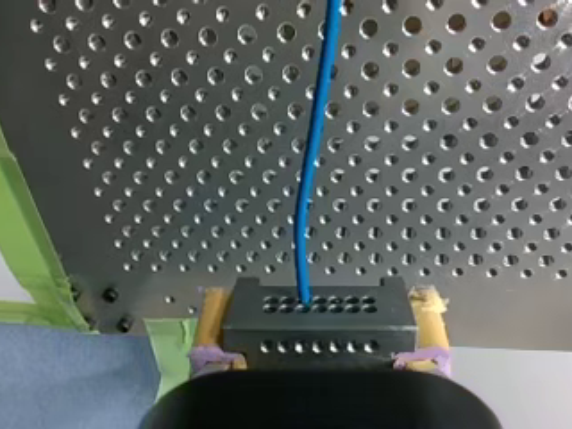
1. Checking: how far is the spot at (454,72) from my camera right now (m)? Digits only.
0.261
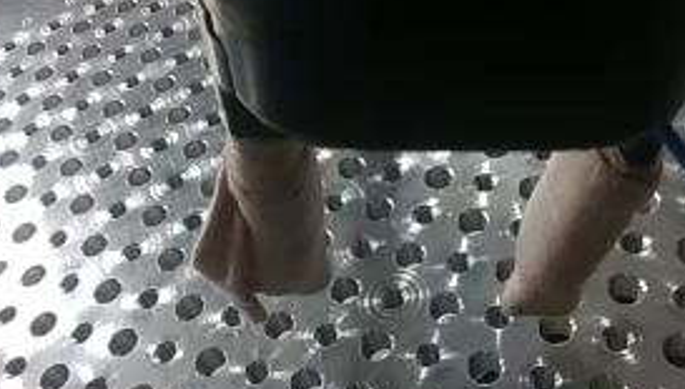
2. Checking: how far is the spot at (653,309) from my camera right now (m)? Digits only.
0.177
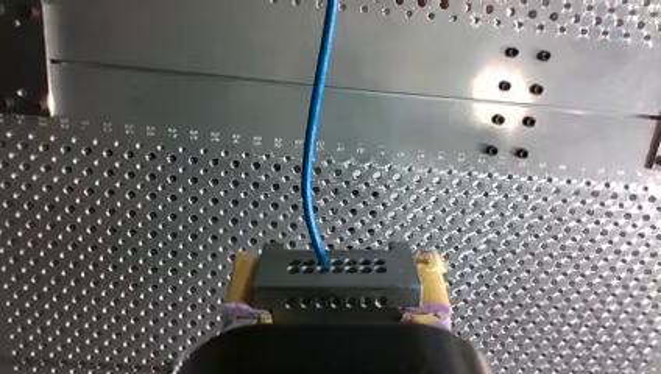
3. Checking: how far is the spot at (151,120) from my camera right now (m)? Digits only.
0.441
